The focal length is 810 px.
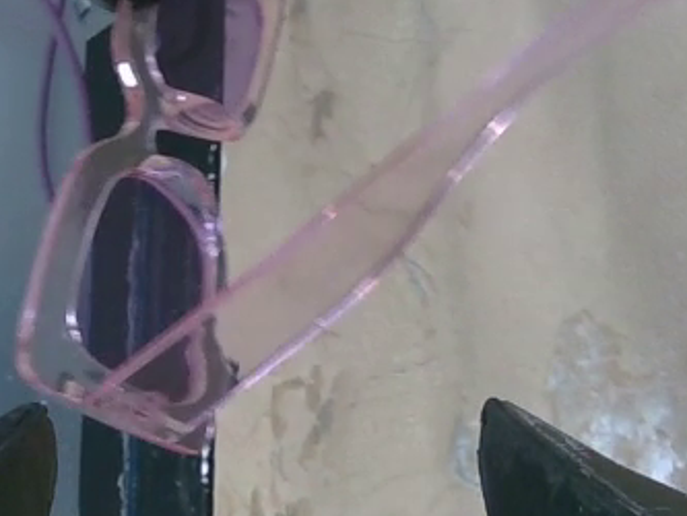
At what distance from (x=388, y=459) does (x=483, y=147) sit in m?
0.12

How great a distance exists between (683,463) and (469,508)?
0.243ft

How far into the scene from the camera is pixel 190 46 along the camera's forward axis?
197mm

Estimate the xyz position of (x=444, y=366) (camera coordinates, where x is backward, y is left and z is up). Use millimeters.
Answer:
(-292, -36, -39)

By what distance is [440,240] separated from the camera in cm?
30.3

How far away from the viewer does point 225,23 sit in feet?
0.67

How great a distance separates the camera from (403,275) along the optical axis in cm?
31.3

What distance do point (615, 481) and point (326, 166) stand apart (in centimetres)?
25.9

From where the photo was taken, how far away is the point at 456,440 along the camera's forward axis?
284 mm

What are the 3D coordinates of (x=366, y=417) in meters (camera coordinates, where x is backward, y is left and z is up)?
(-0.314, -0.009, -0.062)

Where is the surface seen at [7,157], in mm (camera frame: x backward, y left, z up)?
(-570, 241, 72)

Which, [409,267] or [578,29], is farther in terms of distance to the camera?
[409,267]

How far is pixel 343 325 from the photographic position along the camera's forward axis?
32.9cm

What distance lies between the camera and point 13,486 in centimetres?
11.8

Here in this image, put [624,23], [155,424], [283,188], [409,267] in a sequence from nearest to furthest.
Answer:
[155,424]
[624,23]
[409,267]
[283,188]

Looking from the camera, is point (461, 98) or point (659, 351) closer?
point (659, 351)

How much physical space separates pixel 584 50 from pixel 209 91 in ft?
0.45

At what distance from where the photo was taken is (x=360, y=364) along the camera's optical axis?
1.052 feet

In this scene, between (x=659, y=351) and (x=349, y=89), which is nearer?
(x=659, y=351)

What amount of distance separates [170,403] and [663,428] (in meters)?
0.15

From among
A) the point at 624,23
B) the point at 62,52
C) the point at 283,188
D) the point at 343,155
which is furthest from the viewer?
the point at 62,52

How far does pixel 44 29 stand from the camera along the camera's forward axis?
0.56 m

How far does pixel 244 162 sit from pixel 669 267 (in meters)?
0.21
